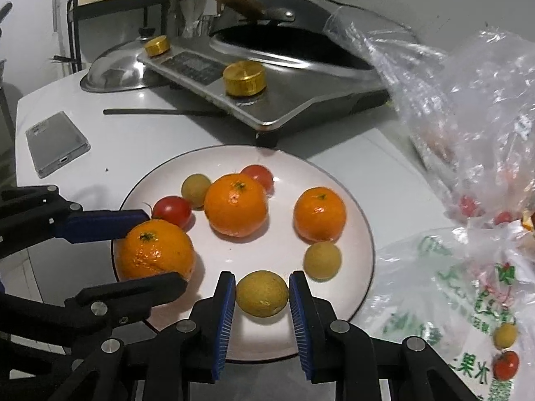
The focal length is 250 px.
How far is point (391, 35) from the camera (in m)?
0.322
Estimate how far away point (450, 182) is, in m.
0.257
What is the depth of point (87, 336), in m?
0.070
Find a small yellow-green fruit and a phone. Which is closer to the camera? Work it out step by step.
Small yellow-green fruit: pixel (262, 293), depth: about 12.0 cm
Phone: pixel (57, 144), depth: about 23.9 cm
Comparison: 12.0 < 23.9
Closer to the camera: small yellow-green fruit
